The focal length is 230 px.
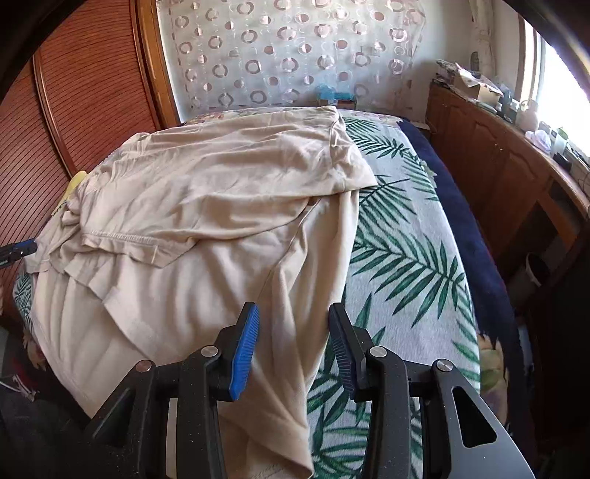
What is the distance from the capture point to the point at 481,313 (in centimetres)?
41.4

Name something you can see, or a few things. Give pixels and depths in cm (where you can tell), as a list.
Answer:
- shirt (221, 206)
- wooden cabinet (498, 155)
- dark blue blanket (465, 228): 57.9 cm

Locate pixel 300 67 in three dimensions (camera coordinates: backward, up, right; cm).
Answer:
(-145.0, 154.6, 4.5)

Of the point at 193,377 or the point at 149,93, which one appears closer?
the point at 193,377

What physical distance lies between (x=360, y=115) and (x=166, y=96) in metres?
1.745

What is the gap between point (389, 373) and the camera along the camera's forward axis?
6.6cm

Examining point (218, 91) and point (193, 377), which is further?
point (218, 91)

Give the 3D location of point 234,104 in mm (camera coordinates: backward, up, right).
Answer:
(-1747, 1380, -556)

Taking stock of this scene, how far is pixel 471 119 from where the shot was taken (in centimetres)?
96.4

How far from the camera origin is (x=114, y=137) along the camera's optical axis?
749mm

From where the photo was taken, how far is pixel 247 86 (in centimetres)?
160.6

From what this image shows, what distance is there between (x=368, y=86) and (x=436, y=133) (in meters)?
0.698

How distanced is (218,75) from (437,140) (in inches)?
77.58

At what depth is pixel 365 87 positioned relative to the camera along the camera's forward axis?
1502 millimetres

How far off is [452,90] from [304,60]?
119.7cm

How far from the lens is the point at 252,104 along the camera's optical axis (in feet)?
5.727

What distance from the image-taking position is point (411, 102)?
5.001ft

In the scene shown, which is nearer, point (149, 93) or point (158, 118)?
point (149, 93)
